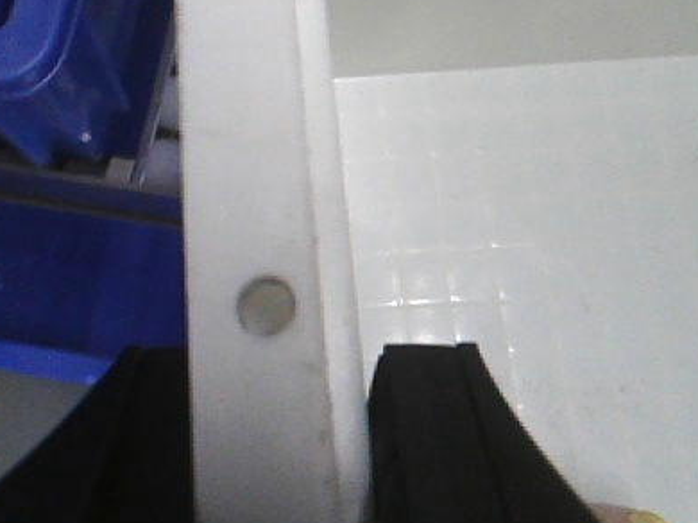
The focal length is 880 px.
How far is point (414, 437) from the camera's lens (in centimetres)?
8.9

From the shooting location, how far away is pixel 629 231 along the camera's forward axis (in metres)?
0.323

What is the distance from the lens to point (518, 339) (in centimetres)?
31.3

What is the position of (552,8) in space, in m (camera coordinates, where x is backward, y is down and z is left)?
(-0.297, -0.086, -0.069)

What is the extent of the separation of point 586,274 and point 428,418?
0.238 meters

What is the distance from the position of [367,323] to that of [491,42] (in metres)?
0.110

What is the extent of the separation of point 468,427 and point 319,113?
3.5cm

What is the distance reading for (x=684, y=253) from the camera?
32.3 cm

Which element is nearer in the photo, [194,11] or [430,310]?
[194,11]

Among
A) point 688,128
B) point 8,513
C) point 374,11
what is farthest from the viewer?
point 688,128

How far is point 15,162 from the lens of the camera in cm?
40.3

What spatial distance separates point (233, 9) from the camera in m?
0.089

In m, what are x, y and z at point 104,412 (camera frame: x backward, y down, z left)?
(-0.091, 0.015, 0.025)

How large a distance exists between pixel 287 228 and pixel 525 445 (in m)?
0.032

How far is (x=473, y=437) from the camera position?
90 mm

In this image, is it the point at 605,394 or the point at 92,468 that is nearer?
the point at 92,468

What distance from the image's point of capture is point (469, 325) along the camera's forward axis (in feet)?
1.028

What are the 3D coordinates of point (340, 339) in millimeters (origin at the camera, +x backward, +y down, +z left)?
(-84, 7, 1)

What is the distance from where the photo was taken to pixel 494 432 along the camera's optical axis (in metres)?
0.091

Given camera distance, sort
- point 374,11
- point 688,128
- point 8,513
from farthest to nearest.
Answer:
point 688,128 → point 374,11 → point 8,513

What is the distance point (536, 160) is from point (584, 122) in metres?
0.024

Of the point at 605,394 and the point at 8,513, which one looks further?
the point at 605,394
